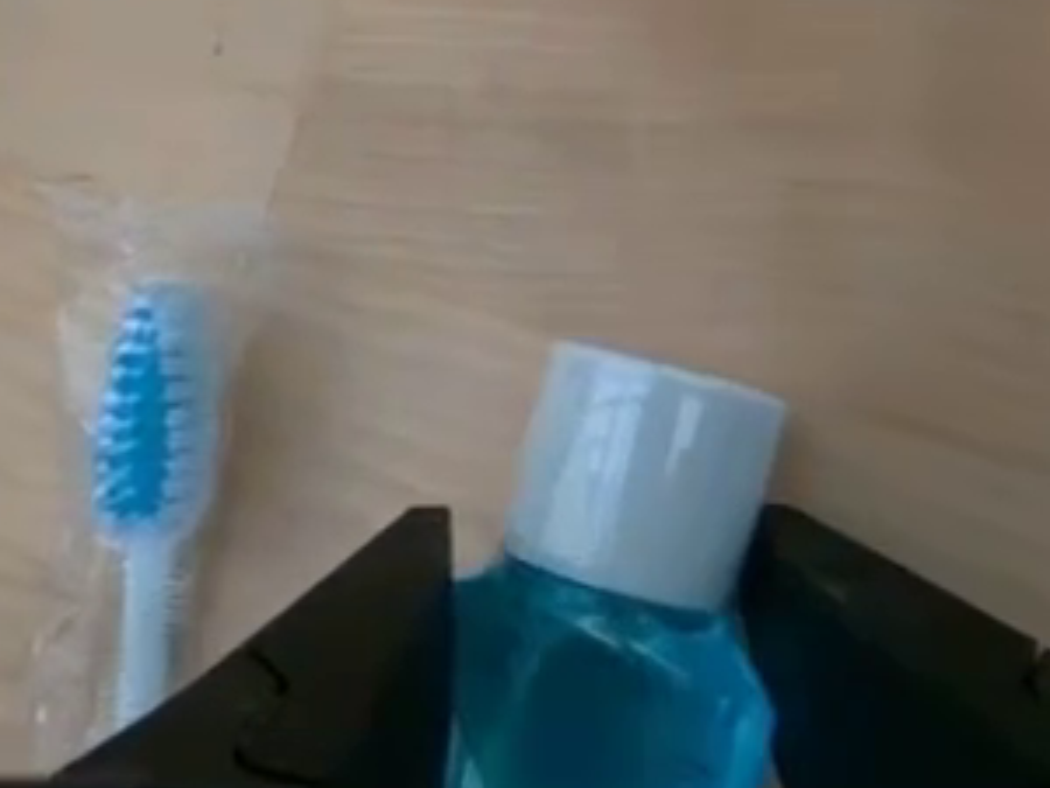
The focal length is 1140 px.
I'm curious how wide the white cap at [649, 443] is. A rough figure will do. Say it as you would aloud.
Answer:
twenty-two millimetres
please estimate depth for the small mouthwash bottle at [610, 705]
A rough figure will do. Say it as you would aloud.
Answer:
ninety-six millimetres
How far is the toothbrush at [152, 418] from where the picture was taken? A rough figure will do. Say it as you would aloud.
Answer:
one hundred twenty-nine millimetres
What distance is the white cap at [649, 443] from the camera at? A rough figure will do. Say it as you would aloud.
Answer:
ninety-eight millimetres
